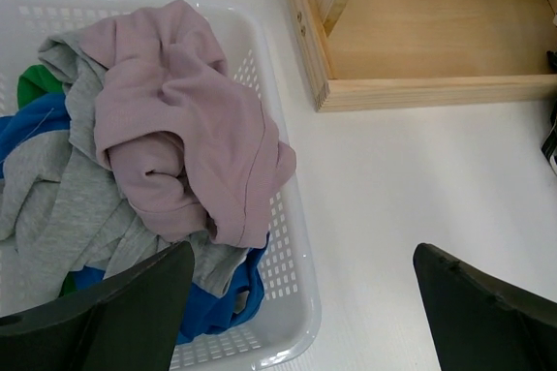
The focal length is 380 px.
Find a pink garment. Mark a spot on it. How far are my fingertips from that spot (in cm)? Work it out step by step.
Where the fingertips would meet: pixel (306, 249), depth ~ 14.9 cm
Pink garment: pixel (192, 148), depth ~ 24.7 cm
Ahead = object depth - fingertip depth = 24.7 - 14.9 = 9.8 cm
Right of the fingertips ~ -7.6 cm
Down from the fingertips ~ -5.3 cm
Straight-line distance = sqrt(ahead**2 + right**2 + down**2) = sqrt(9.8**2 + (-7.6)**2 + (-5.3)**2) = 13.5 cm
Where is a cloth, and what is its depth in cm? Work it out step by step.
Location: (37, 82)
Opposite edges: (18, 90), (53, 76)
Span in pixels = sqrt((53 - 18)**2 + (90 - 76)**2) = 38 px
Physical span ~ 3.4 cm
Depth = focal length * physical span / span in pixels = 380 * 3.4 / 38 = 34.0 cm
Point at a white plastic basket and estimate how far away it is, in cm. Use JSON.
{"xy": [37, 12], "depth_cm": 33.1}
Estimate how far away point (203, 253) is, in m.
0.302
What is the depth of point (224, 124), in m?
0.286
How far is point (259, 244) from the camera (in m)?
0.293
